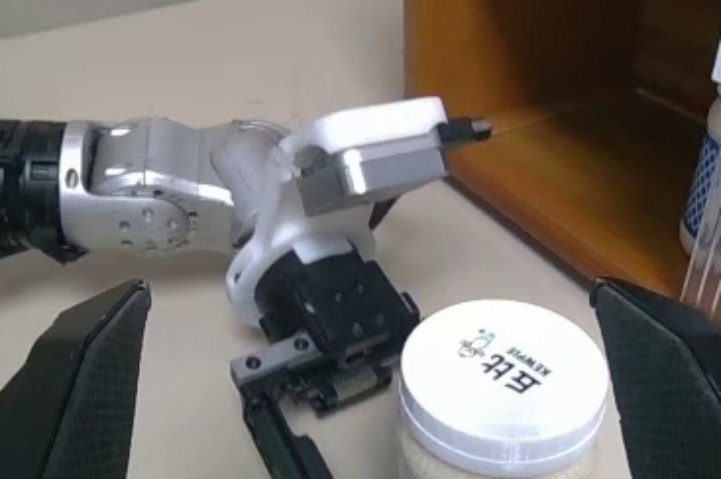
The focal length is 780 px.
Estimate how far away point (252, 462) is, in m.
0.306
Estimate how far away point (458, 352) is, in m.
0.210
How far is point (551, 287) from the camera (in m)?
0.366
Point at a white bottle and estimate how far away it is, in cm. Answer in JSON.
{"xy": [503, 381], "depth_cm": 20.1}
